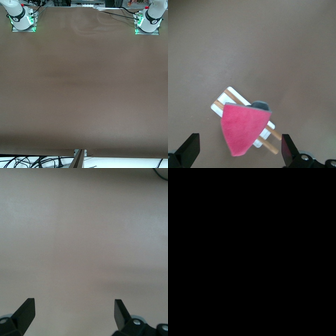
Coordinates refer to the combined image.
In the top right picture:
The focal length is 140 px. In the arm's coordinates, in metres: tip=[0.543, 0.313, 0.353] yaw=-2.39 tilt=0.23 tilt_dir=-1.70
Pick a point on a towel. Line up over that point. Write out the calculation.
Towel: pixel (241, 128)
Where the gripper would land: (233, 112)
Gap right in the image: about 0.020 m
Gap up in the image: about -0.039 m
Image right, in the arm's axes = (cos(yaw), sin(yaw)) = (cos(-2.39), sin(-2.39)) = (-0.731, -0.683)
Image up, in the arm's axes = (-sin(yaw), cos(yaw)) = (0.683, -0.731)
Move = gap right * image right + gap up * image up = 0.020 * (-0.731, -0.683) + (-0.039) * (0.683, -0.731) = (-0.041, 0.015) m
Target = tip + move = (0.543, 0.313) + (-0.041, 0.015) = (0.502, 0.328) m
Length of the move = sqrt((-0.041)^2 + 0.015^2) = 0.044 m
Lined up already (within 0.02 m)? 0.044 >= 0.02, so no
